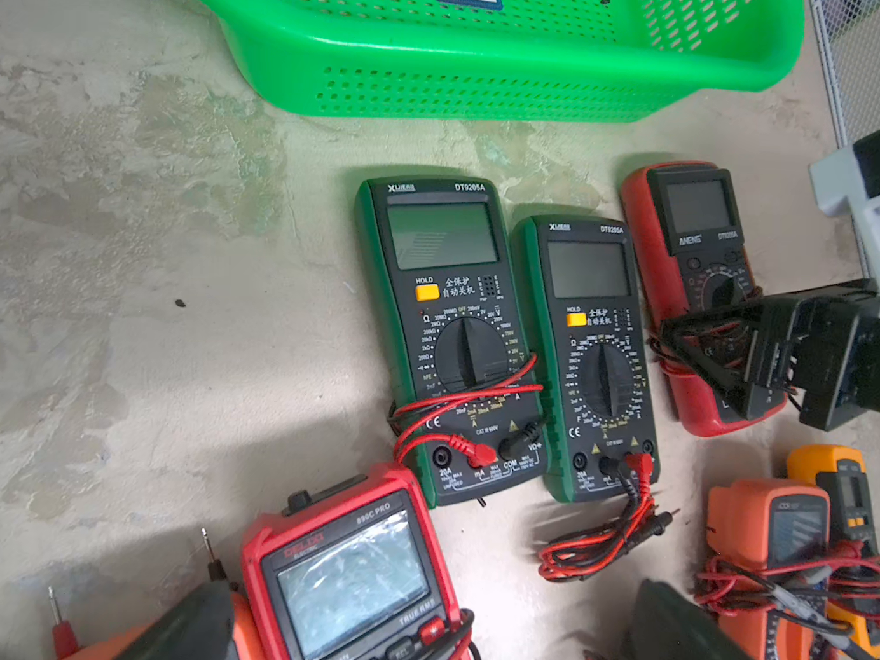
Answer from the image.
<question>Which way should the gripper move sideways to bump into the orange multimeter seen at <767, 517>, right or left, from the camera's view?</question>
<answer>Right.</answer>
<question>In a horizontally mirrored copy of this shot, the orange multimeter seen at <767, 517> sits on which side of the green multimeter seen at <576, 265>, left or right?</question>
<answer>Left.</answer>
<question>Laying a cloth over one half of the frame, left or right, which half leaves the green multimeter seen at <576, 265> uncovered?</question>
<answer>Left.</answer>
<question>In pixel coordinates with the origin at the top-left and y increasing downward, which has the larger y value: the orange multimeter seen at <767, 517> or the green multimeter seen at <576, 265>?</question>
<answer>The orange multimeter.</answer>
